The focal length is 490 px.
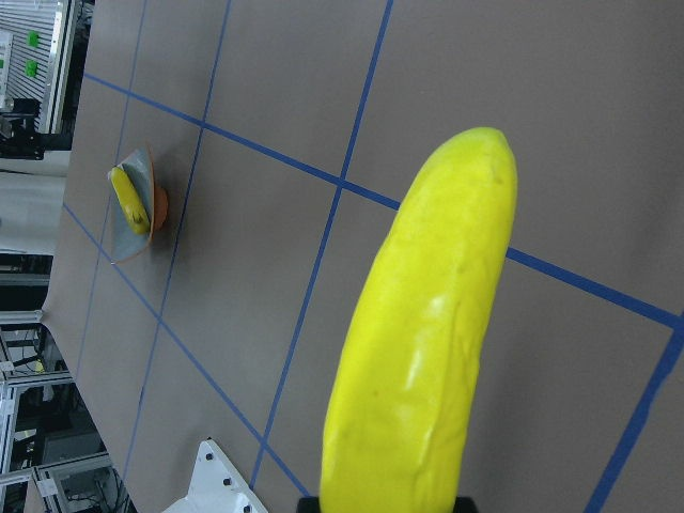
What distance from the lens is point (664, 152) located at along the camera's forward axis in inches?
14.67

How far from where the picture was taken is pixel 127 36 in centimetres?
119.6

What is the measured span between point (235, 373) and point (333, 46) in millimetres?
512

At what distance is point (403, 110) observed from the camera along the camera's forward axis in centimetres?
55.9

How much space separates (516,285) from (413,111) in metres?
0.226

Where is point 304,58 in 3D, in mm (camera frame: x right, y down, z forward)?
(-54, -277, 694)

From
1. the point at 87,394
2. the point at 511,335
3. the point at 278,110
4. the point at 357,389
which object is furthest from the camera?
the point at 87,394

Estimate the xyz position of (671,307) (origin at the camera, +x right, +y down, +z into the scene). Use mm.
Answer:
(245, 39, 366)

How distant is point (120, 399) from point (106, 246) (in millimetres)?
379

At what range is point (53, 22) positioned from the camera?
1.882 meters

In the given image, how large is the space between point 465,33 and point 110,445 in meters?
1.170

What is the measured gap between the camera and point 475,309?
0.449ft

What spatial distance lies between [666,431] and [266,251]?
53.4cm

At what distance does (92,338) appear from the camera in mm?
1297

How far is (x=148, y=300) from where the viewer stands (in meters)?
1.046

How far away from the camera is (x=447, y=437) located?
0.411 ft

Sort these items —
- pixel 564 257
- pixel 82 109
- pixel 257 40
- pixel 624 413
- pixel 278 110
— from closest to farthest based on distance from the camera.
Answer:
pixel 624 413 < pixel 564 257 < pixel 278 110 < pixel 257 40 < pixel 82 109

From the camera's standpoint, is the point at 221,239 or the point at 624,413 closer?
the point at 624,413

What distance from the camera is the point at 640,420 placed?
0.377 meters

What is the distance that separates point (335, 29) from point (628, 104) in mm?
392

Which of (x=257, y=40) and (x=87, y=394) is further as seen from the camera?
(x=87, y=394)

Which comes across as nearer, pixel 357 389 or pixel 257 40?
pixel 357 389

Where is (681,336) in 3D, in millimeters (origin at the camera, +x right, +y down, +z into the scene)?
(249, 60, 361)
